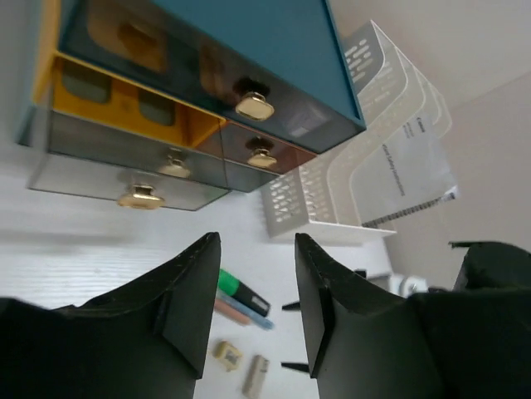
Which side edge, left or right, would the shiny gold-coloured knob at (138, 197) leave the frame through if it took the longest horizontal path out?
right

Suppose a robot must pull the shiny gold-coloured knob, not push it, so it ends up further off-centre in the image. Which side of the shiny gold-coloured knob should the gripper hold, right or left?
left

